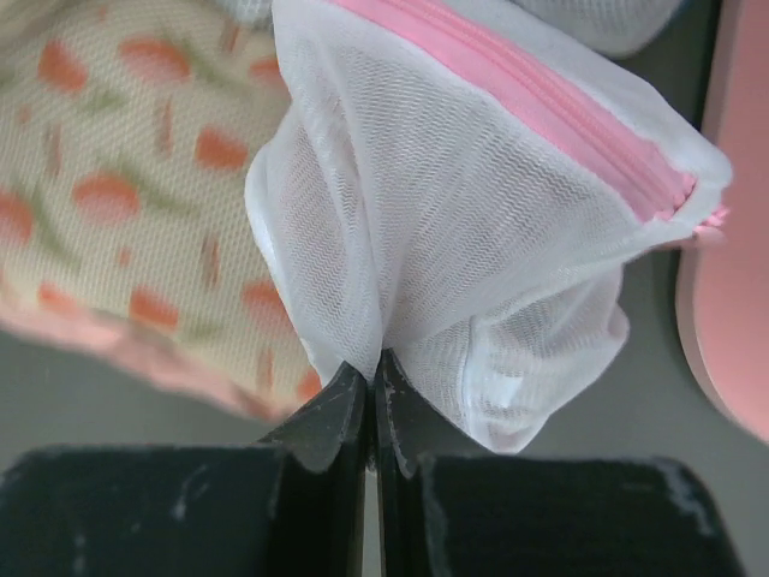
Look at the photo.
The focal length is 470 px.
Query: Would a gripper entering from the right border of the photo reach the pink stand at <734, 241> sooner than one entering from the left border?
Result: Yes.
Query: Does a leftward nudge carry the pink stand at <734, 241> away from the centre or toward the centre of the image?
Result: Toward the centre.
